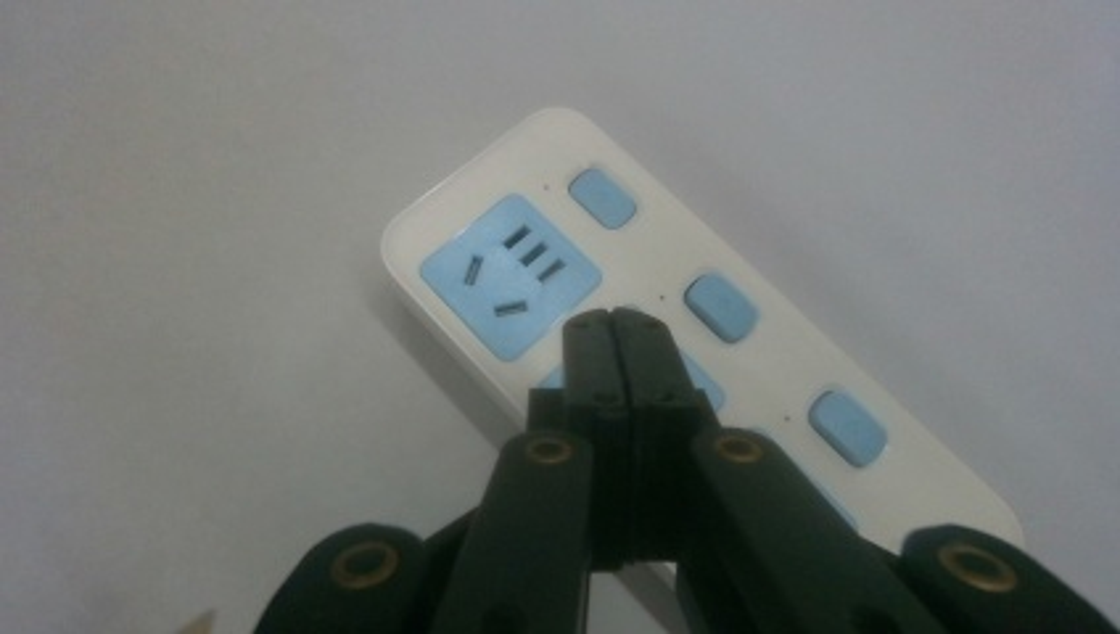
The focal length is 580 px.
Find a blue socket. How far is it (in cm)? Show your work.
Pixel: (513, 276)
Edges: (462, 319), (557, 230)
Size in the image = √((557 - 462)² + (319 - 230)²) = 130 px
Actual size ≈ 3.4 cm
Depth = focal length · actual size / size in the image = 580 · 3.4 / 130 = 15.2 cm
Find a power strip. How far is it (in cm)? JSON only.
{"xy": [450, 239], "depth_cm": 14.6}
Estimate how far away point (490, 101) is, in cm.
19.4
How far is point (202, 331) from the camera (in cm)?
16.2
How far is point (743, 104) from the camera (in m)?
0.203
